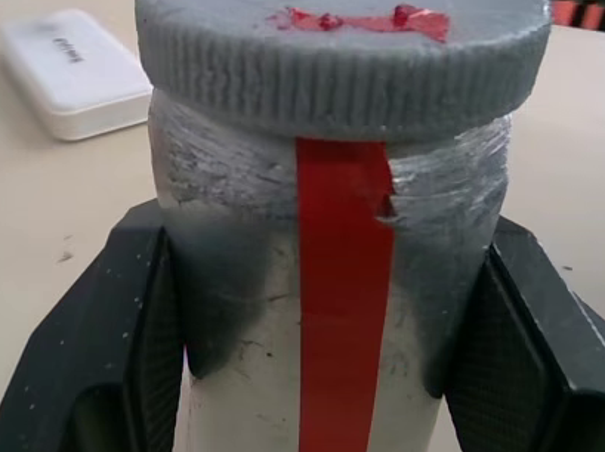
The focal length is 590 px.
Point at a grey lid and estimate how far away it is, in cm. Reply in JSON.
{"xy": [213, 48], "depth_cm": 5.8}
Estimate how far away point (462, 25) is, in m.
0.06
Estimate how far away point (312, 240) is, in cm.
6.1
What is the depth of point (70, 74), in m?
0.45
